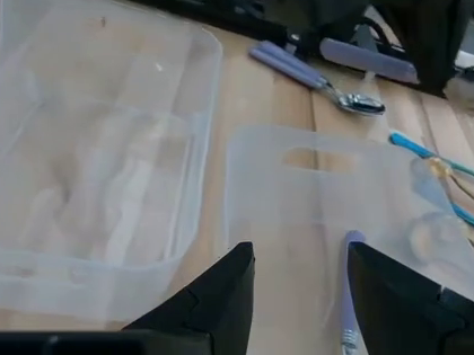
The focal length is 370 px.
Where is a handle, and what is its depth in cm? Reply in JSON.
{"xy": [308, 77], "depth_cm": 42.6}
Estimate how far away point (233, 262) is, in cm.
8.8
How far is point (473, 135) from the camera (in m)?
0.485
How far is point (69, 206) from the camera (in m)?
0.242
